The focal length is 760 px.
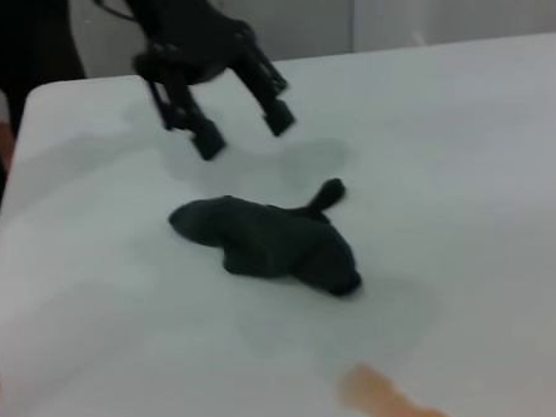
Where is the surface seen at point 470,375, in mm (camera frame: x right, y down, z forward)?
(108, 94, 427)

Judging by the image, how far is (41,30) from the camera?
1.32 meters

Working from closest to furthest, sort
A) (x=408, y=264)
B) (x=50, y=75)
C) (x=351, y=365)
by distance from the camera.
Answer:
(x=351, y=365) → (x=408, y=264) → (x=50, y=75)

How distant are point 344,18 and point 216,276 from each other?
163.3cm

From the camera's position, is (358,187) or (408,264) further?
(358,187)

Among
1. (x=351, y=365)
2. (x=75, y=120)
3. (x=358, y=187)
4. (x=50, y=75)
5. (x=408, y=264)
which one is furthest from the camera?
(x=50, y=75)

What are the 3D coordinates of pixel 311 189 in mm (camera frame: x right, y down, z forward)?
(26, -15, 596)

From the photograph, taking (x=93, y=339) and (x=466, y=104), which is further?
(x=466, y=104)

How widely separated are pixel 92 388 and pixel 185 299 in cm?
8.8

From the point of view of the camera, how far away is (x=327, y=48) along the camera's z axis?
206.7 centimetres

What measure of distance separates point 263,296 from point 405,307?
0.09 metres

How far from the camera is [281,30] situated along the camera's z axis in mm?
2020

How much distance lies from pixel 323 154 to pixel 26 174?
0.24 metres

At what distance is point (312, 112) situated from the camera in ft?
2.32

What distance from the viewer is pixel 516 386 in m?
0.42

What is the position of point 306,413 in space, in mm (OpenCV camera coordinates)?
(15, 111, 405)

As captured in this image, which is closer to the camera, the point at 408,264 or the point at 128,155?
the point at 408,264

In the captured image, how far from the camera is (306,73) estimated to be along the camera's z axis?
776mm

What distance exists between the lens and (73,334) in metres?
0.46

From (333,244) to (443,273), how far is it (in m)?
0.08

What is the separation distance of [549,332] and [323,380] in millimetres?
141

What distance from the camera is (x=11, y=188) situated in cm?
60.5

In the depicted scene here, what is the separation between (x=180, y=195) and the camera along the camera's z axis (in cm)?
59.1
